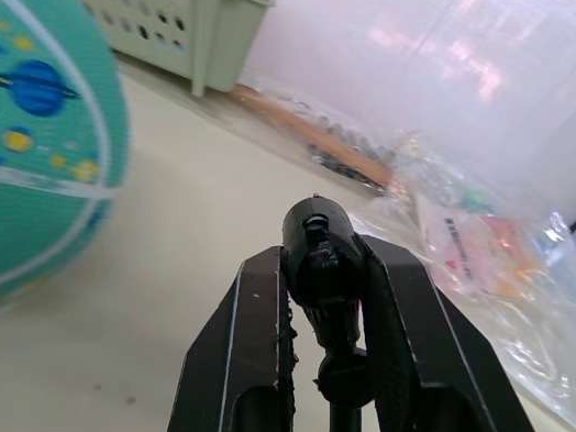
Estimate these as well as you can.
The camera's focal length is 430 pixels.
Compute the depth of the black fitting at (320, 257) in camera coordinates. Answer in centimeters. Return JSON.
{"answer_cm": 9.1}

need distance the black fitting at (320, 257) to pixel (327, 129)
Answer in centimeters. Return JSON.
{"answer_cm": 50.7}

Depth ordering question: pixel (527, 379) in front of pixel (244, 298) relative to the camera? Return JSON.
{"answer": false}

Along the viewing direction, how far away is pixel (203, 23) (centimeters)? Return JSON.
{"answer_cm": 44.1}

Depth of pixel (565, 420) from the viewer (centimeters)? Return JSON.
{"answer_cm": 36.7}

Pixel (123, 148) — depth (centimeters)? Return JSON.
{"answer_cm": 19.8}

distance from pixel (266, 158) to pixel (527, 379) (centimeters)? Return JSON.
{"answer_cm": 32.5}

